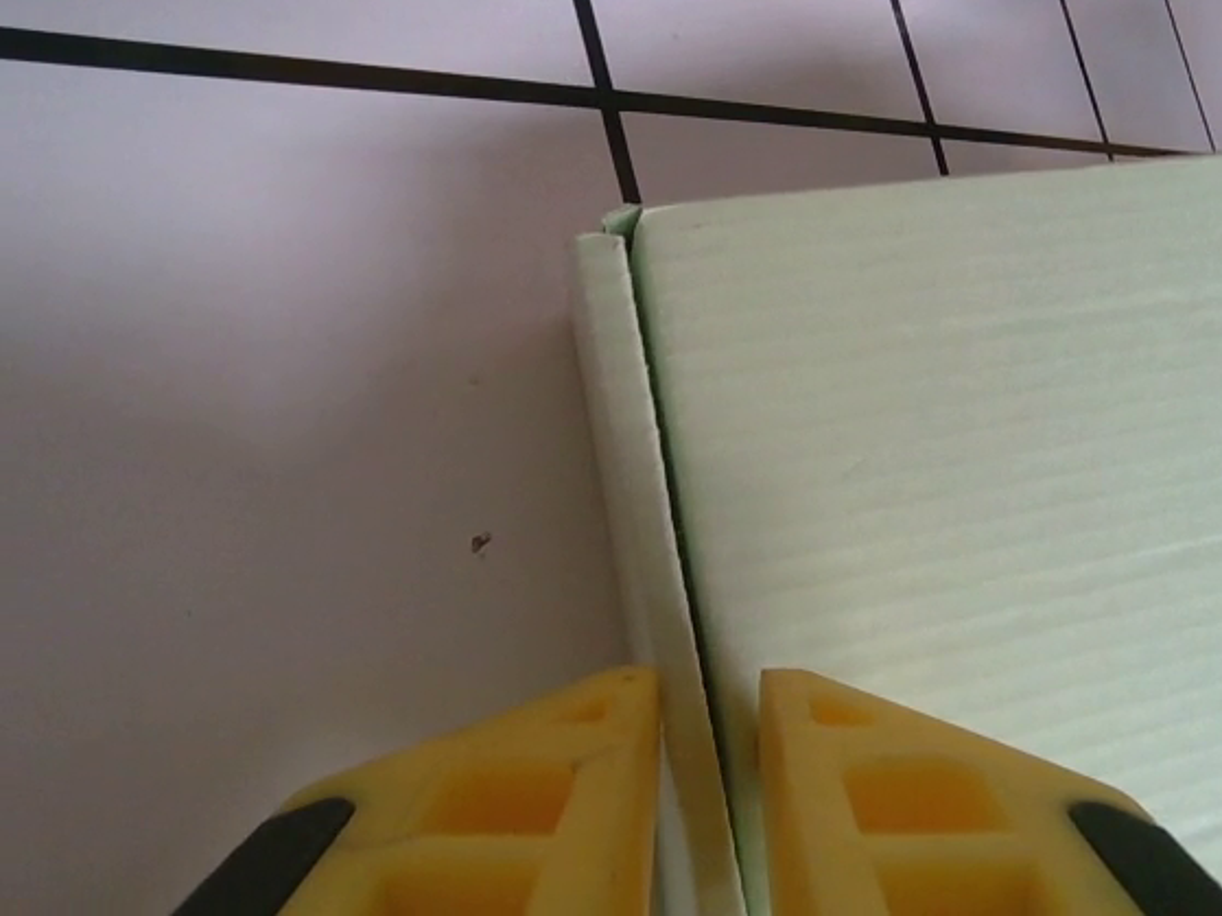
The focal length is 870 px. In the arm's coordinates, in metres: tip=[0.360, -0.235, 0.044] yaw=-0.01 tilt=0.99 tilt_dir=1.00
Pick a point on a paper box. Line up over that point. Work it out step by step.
Paper box: pixel (1050, 525)
Going straight down, the gripper lands at: (708, 711)
Offset right in the picture ≈ 0.041 m
Offset up in the picture ≈ 0.022 m
Picture right, in the arm's axes = (cos(yaw), sin(yaw)) = (cos(-0.01), sin(-0.01)) = (1.000, -0.010)
Picture up, in the arm's axes = (-sin(yaw), cos(yaw)) = (0.010, 1.000)
Move = offset right × picture right + offset up × picture up = 0.041 × (1.000, -0.010) + 0.022 × (0.010, 1.000) = (0.041, 0.022) m
New position = tip + move = (0.360, -0.235) + (0.041, 0.022) = (0.401, -0.213) m
Distance to move = √(0.041² + 0.022²) = 0.047 m
Already lined up (within 0.02 m)? 0.047 ≥ 0.02, so no
